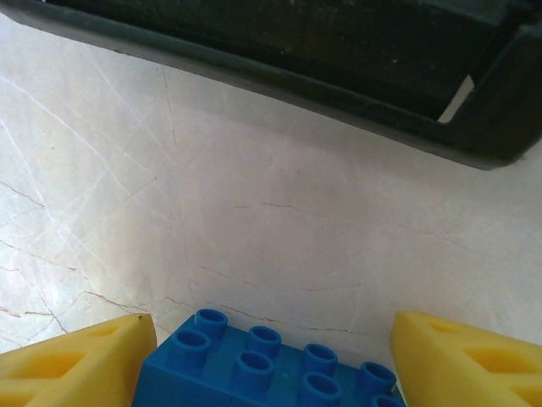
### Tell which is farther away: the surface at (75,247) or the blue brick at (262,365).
Farther: the surface at (75,247)

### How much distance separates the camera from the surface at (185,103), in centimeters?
Maybe 10 cm.

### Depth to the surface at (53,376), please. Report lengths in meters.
Roughly 0.07 m from the viewpoint.

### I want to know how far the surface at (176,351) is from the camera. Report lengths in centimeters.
Its depth is about 8 cm.

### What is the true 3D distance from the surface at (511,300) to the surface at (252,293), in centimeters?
Just about 7 cm.

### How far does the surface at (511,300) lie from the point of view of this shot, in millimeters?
Around 91 mm.

